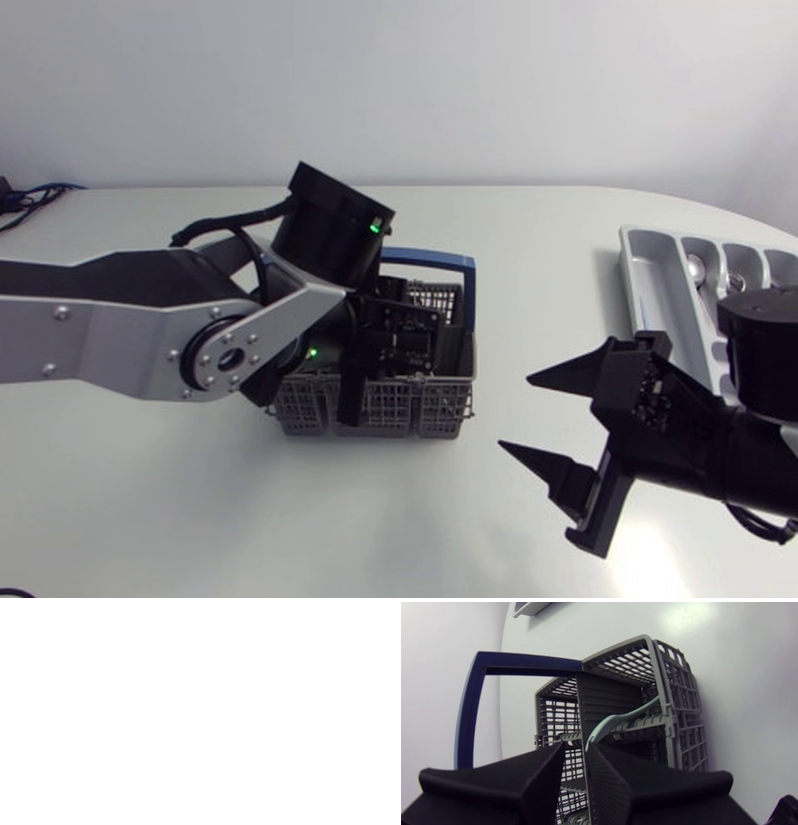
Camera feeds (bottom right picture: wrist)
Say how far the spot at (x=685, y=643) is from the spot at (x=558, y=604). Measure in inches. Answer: ~12.7in
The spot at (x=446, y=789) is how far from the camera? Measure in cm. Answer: ~3.5cm
